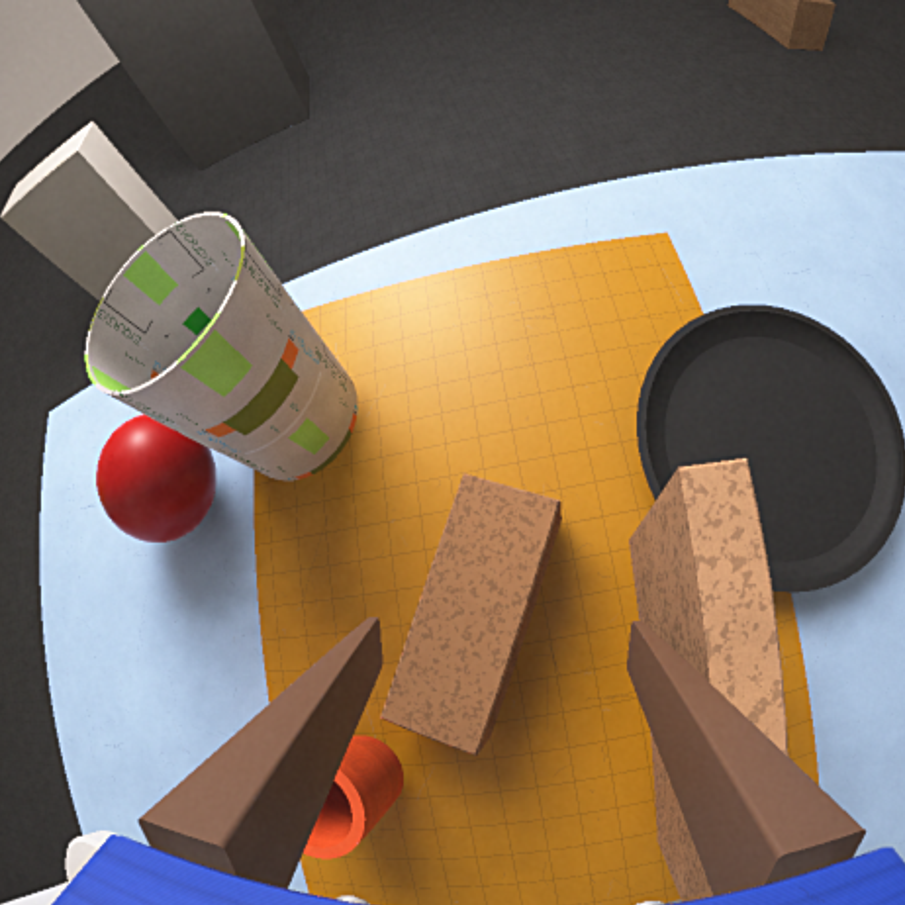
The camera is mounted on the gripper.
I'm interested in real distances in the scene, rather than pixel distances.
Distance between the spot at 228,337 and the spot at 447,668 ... 13.6 centimeters
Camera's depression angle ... 67°
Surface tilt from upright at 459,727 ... 90°
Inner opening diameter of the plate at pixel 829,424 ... 13.4 centimeters
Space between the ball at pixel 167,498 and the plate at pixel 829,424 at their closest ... 20.2 centimeters
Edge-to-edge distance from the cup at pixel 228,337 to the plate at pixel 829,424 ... 13.5 centimeters
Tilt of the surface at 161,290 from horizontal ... 88°
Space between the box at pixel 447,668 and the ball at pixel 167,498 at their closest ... 12.4 centimeters
